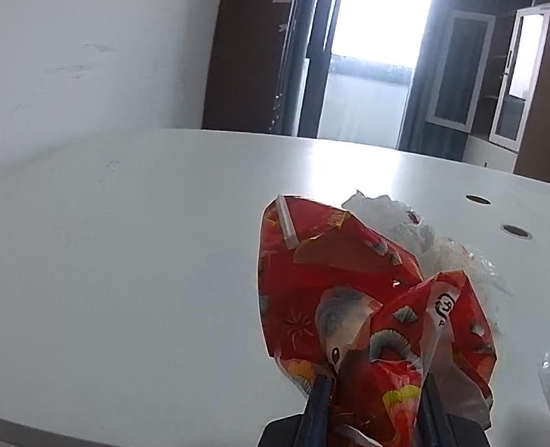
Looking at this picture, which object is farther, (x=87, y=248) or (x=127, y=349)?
(x=87, y=248)

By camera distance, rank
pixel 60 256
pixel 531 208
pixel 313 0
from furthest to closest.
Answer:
pixel 313 0 > pixel 531 208 > pixel 60 256

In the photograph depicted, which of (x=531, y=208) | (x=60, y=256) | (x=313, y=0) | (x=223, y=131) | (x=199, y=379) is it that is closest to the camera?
(x=199, y=379)

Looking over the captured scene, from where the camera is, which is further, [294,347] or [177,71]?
[177,71]

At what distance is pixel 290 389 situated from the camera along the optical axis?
0.266m

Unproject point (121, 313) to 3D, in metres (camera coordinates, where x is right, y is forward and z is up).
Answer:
(-0.139, 0.340, -0.072)

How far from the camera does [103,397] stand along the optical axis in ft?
0.805

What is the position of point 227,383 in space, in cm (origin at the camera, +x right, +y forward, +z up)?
(-3.6, 26.9, -10.8)

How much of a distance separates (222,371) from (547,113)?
261.5cm

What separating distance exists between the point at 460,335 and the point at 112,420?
0.720 ft

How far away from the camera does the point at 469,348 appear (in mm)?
116

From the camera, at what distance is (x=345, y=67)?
11.111 ft

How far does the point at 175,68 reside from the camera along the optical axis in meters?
1.859

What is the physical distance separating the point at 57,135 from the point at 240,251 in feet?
2.731

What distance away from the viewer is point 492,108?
8.963ft

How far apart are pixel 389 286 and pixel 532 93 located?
8.567ft

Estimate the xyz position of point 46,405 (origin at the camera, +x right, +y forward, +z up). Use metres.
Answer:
(-0.165, 0.231, -0.112)

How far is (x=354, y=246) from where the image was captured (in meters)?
0.131

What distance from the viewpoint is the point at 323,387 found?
0.107m

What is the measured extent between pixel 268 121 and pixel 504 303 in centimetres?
229.8

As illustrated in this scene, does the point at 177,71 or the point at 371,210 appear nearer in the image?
the point at 371,210

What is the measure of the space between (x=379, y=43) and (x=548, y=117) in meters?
1.657

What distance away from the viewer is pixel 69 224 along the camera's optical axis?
517 millimetres
